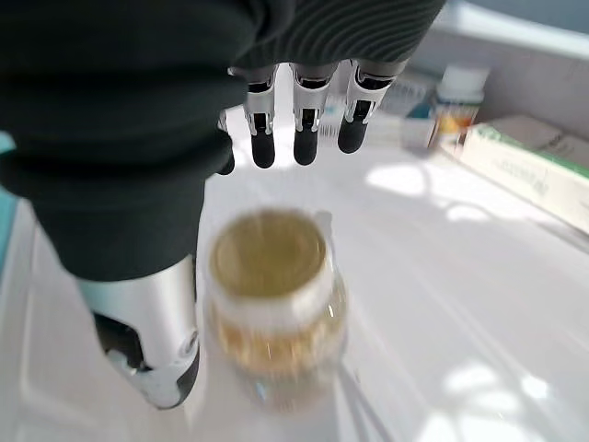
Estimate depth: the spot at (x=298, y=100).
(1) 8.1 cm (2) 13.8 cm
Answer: 2
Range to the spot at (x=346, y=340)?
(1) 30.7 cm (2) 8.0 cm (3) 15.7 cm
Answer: 3
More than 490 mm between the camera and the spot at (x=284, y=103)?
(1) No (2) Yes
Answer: 1
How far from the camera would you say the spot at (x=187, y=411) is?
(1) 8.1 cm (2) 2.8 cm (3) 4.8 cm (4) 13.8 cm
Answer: 4
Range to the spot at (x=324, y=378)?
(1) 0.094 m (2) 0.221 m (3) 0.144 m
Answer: 3
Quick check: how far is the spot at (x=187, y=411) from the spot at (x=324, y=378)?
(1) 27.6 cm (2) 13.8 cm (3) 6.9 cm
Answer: 3
